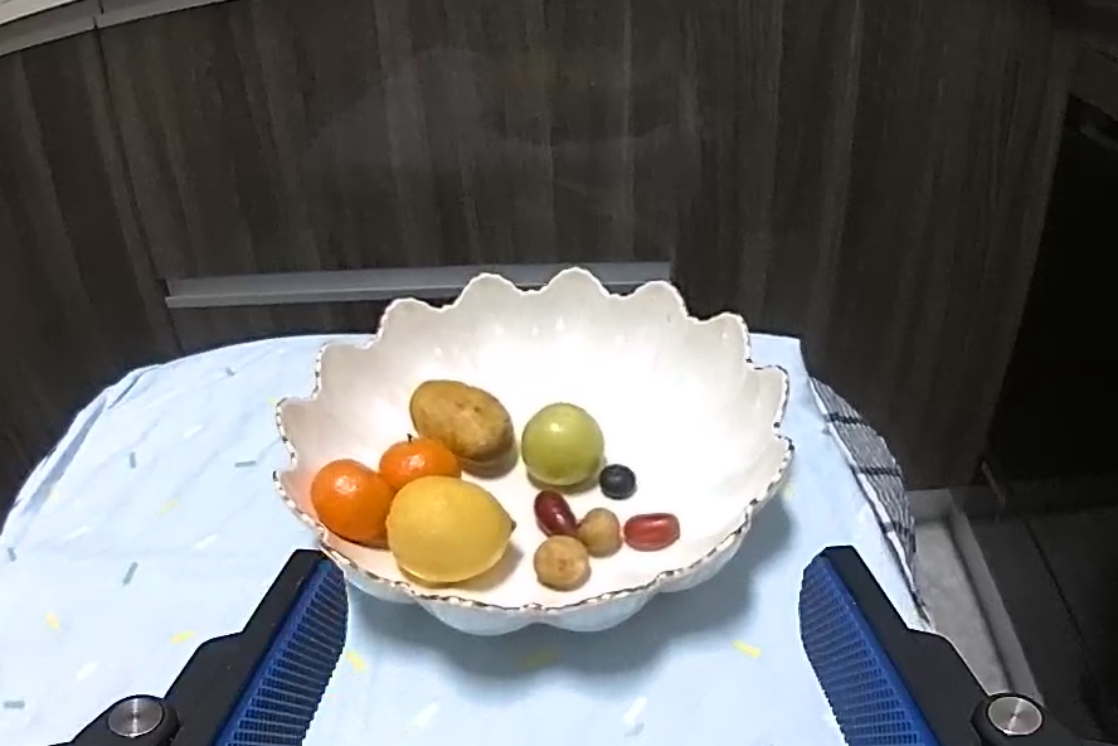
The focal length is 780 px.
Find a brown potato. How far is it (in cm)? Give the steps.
Pixel: (463, 420)
Edges: (416, 388), (516, 457)
Apparent size = √((516 - 416)² + (457 - 388)²) = 121 px
True size ≈ 7.5 cm
Distance = focal length × true size / apparent size = 780 × 7.5 / 121 = 48.3 cm
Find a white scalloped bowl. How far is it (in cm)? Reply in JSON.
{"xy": [688, 354], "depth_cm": 48.6}
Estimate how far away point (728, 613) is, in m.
0.369
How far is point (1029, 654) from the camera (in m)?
0.726
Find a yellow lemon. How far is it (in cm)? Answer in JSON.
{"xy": [448, 527], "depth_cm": 36.4}
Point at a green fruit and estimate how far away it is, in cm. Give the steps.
Pixel: (562, 442)
Edges: (520, 446), (604, 446)
Apparent size = 604 - 520 = 84 px
True size ≈ 4.7 cm
Distance = focal length × true size / apparent size = 780 × 4.7 / 84 = 43.6 cm
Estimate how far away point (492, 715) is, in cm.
32.8
